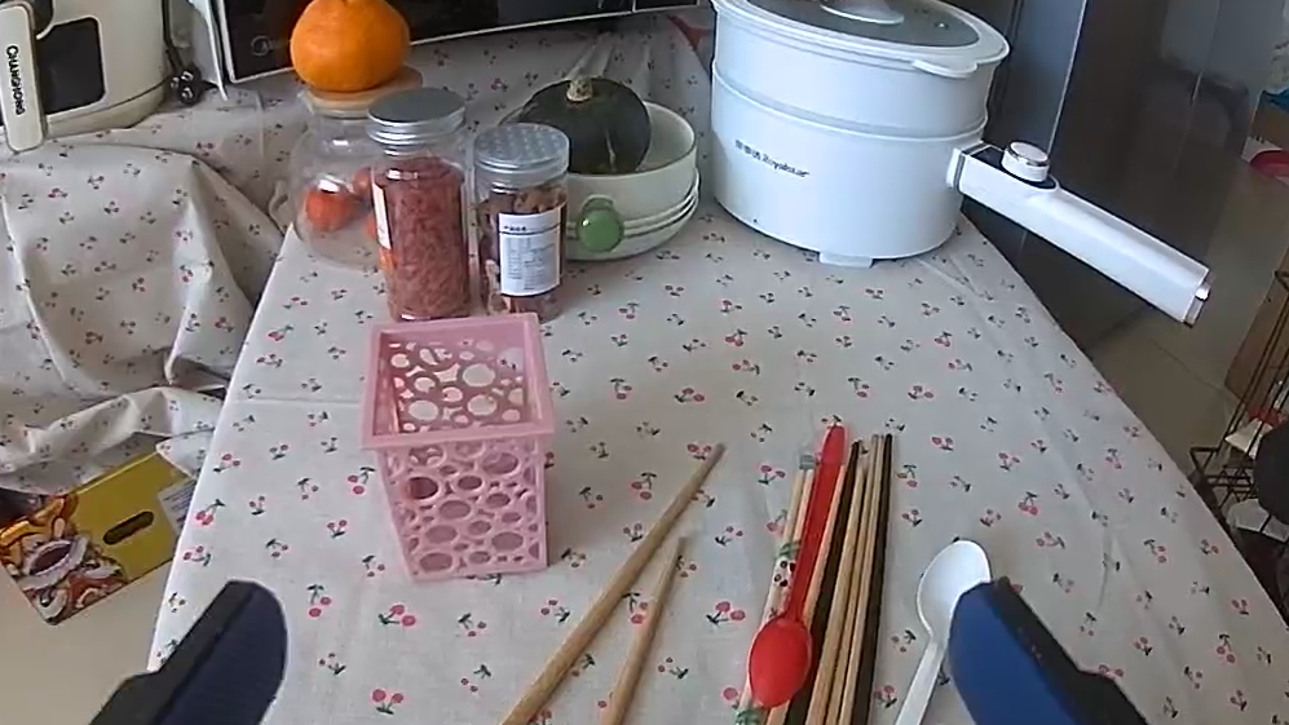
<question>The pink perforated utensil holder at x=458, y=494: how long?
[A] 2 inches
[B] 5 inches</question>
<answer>[B]</answer>
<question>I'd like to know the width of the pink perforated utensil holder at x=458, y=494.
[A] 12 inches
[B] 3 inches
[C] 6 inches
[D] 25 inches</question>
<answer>[B]</answer>
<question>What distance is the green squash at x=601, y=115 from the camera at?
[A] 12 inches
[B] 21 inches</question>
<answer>[B]</answer>
